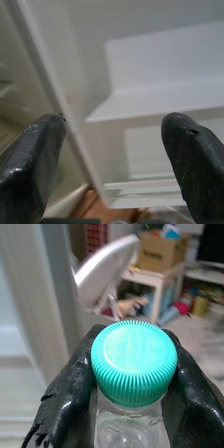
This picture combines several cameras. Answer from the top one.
**What distance separates the spot at (176, 117) from the camera?**
The camera is 91 millimetres from the spot at (176, 117).

**Compute the depth of the spot at (123, 170) in camera coordinates.**
531 millimetres.

**Compute the depth of the spot at (182, 169) in camera coordinates.**
That's 81 millimetres.

**Looking at this photo, what's the depth of the spot at (143, 213)?**
775 millimetres, roughly.

